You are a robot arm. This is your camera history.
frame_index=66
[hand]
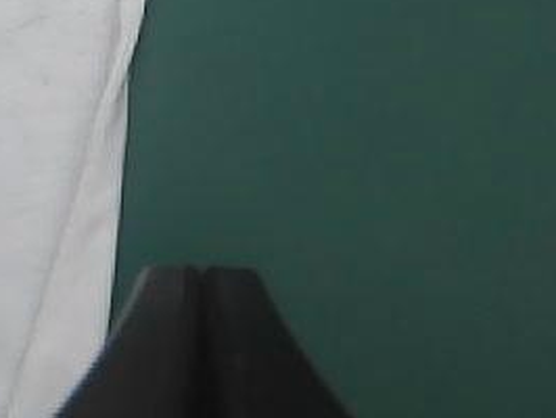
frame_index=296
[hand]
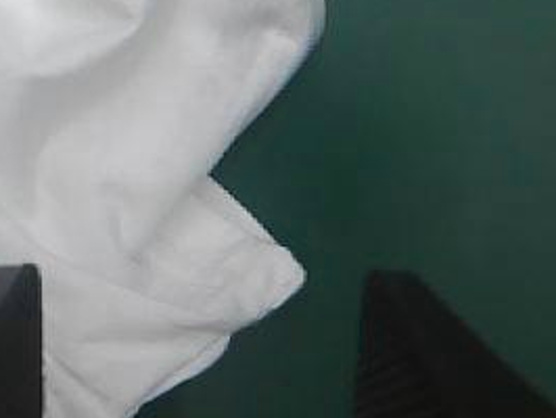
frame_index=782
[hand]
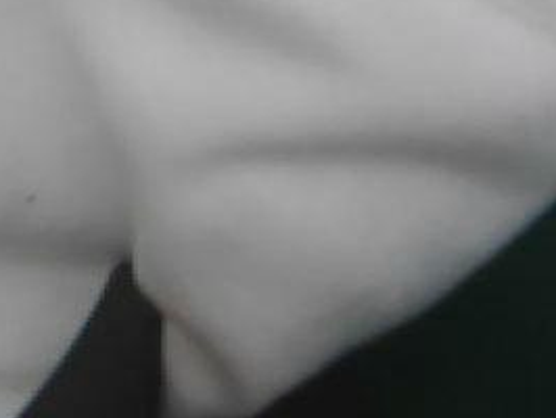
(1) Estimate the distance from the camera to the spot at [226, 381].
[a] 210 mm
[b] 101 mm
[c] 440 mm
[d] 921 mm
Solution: b
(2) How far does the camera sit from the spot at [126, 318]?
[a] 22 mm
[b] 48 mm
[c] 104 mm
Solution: c
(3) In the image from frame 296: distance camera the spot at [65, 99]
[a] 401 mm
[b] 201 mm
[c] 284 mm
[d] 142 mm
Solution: c
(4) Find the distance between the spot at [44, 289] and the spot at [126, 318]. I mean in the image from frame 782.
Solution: 18 mm.
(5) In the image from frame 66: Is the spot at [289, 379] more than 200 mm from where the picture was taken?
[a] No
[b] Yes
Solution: a
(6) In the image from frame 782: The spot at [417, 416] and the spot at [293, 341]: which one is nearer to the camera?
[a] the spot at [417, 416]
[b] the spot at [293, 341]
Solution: b
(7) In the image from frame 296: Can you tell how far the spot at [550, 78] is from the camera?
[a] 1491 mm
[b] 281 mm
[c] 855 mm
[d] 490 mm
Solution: b
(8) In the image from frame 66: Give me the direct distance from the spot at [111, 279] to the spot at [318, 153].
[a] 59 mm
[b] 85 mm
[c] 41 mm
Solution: b
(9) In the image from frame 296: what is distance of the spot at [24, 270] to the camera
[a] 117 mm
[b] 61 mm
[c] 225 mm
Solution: a
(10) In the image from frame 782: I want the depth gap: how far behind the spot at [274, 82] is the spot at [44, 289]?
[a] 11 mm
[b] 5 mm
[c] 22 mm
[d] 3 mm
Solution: c
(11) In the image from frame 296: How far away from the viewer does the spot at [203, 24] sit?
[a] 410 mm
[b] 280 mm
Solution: b
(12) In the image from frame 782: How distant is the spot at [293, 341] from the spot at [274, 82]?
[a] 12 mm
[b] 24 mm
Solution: b
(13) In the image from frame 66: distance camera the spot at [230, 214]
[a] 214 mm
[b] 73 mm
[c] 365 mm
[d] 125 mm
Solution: c
